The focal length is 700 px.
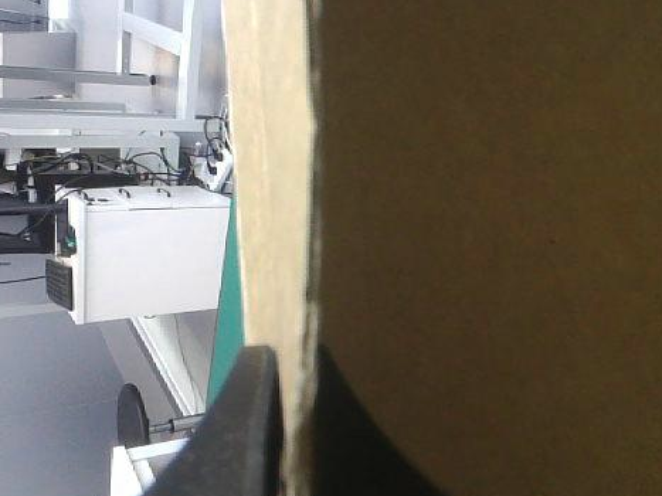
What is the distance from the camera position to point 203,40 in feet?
8.344

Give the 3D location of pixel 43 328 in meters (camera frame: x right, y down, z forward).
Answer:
(-1.487, 0.416, 3.567)

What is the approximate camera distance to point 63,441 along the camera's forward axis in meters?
2.903

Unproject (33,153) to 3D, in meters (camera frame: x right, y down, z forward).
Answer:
(-1.247, -0.395, 2.851)

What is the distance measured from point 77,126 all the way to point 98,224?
2.074 feet

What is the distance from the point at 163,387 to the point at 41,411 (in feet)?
1.732

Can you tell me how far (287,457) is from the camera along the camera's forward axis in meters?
0.106

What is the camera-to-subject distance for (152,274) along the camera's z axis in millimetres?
2251

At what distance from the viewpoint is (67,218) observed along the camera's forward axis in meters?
2.195

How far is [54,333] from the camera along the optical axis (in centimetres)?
354.1

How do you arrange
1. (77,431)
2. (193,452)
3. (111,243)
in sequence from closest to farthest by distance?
(193,452)
(111,243)
(77,431)

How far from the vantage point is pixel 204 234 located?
2.312 meters

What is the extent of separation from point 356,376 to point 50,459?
303.1cm

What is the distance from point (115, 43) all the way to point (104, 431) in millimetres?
1746

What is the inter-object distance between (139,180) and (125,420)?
0.896 meters

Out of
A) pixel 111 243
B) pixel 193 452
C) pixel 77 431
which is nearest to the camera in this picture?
pixel 193 452

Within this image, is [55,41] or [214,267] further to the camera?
[55,41]

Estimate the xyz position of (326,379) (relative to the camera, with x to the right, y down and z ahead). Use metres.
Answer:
(-0.001, 0.019, 0.103)

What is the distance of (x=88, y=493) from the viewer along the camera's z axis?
2699 mm

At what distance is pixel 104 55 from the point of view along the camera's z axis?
3295 millimetres

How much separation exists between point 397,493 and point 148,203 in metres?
2.262

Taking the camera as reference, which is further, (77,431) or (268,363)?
(77,431)

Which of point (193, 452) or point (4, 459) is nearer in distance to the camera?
point (193, 452)
